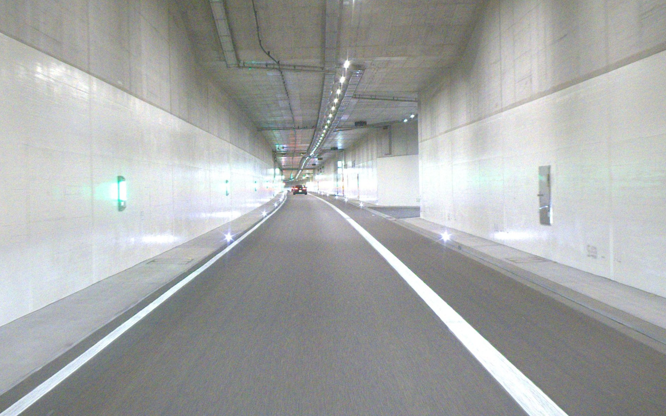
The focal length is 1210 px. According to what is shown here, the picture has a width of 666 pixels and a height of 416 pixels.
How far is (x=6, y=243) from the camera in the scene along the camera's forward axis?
40.1 feet

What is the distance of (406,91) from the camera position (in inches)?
1946

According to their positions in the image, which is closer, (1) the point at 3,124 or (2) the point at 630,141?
(1) the point at 3,124

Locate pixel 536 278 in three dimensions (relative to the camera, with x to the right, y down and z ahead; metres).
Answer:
(3.05, 1.06, 18.18)

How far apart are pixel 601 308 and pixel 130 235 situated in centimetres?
850

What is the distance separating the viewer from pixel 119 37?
62.9 feet

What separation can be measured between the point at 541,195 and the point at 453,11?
7.84 metres

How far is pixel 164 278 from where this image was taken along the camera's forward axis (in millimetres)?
18226

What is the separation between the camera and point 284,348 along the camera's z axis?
11.0 meters

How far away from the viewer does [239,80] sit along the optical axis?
137 ft

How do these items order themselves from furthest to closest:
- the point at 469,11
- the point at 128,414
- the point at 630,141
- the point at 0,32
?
the point at 469,11 → the point at 630,141 → the point at 0,32 → the point at 128,414

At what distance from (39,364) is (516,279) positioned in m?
9.76

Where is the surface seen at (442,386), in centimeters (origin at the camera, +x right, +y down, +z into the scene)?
(81, 131, 894)

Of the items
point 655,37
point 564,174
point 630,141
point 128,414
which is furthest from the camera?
point 564,174

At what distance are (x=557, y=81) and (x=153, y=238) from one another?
7977mm

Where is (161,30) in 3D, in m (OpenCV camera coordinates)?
(-3.44, -3.54, 24.22)

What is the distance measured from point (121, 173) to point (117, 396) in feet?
35.5

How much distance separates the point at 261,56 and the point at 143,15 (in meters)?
12.2

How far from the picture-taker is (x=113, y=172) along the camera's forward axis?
18256 millimetres

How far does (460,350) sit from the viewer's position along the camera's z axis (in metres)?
10.8

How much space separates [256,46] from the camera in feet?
108

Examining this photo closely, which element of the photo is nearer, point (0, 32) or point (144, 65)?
point (0, 32)

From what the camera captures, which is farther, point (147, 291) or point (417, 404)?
point (147, 291)
